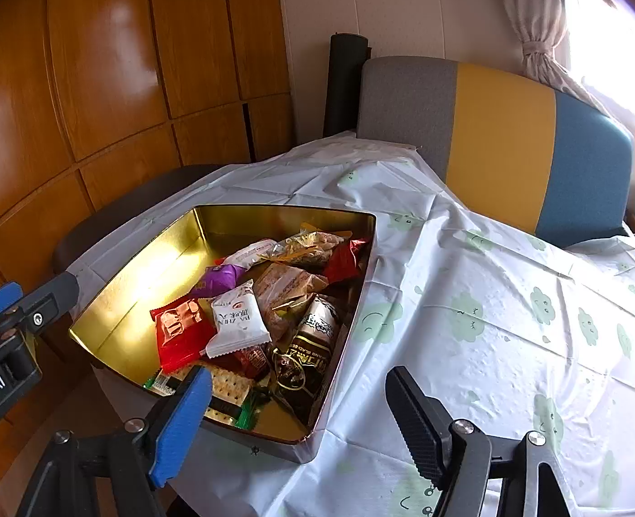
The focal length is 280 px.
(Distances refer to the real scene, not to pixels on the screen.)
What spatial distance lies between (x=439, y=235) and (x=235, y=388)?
1.124 feet

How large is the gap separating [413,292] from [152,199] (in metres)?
0.649

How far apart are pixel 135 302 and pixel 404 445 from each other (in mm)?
340

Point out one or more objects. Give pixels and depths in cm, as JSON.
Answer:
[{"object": "white packet", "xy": [237, 324], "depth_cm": 20.2}, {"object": "red packet", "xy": [180, 333], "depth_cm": 22.1}, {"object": "dark brown-and-gold pouch", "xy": [314, 340], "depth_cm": 19.8}, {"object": "worktop", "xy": [504, 340], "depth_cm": 23.4}, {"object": "open gold-lined tin", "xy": [128, 303], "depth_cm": 29.0}]

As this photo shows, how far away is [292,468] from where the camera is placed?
155mm

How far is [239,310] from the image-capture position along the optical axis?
220 mm

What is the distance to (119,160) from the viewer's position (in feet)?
2.321

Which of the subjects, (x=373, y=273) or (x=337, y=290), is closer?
(x=337, y=290)

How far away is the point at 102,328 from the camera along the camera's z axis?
246 mm

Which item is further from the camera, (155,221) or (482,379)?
(155,221)

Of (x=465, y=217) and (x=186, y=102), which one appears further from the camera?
(x=186, y=102)

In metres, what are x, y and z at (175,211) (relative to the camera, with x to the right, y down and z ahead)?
(-0.292, -0.106, 0.524)

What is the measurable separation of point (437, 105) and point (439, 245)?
0.748m

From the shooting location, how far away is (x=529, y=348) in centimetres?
22.2

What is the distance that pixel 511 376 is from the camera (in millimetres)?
200

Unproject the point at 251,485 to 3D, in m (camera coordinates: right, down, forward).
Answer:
(-0.044, 0.157, 0.143)

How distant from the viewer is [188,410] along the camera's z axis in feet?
0.249

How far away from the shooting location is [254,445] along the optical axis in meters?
0.156
